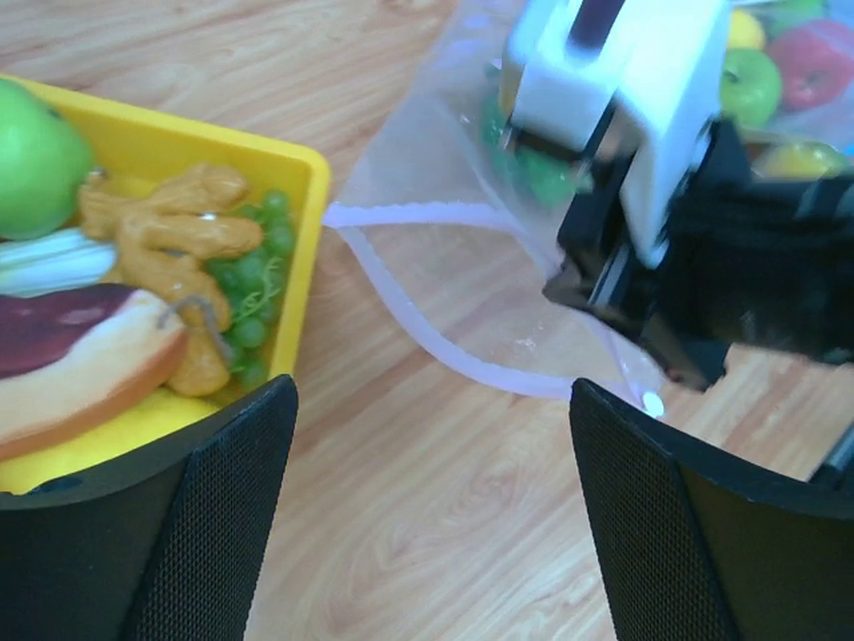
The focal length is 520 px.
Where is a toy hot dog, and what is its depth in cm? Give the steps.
Location: (84, 353)
Opposite edges: (79, 289), (97, 424)
Span in pixels = √((97 − 79)² + (424 − 289)²) = 136 px
Physical span ≈ 6.6 cm
Distance = focal length × physical span ÷ span in pixels = 520 × 6.6 ÷ 136 = 25.2 cm
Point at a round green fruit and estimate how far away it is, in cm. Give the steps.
Location: (46, 156)
Opposite edges: (46, 103), (46, 234)
Span in pixels = 234 − 103 = 131 px
Physical span ≈ 7.0 cm
Distance = focal length × physical span ÷ span in pixels = 520 × 7.0 ÷ 131 = 27.8 cm
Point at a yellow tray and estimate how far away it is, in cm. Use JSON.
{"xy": [143, 146], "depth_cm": 32.3}
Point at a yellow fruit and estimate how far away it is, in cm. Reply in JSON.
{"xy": [164, 413], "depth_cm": 26.9}
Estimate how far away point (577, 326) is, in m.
0.414
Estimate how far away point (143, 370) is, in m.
0.247
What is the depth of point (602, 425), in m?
0.124
